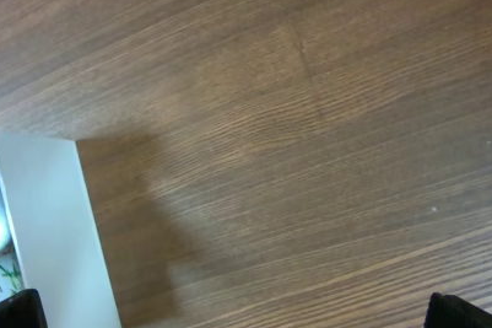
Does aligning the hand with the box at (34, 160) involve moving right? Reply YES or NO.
NO

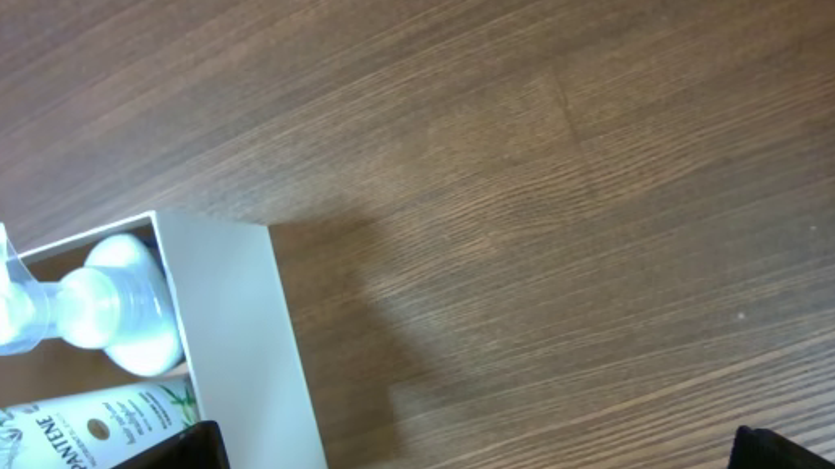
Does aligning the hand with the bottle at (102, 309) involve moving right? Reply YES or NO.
NO

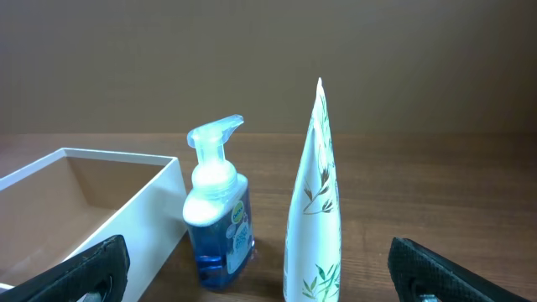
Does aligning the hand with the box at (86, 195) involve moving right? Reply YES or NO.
NO

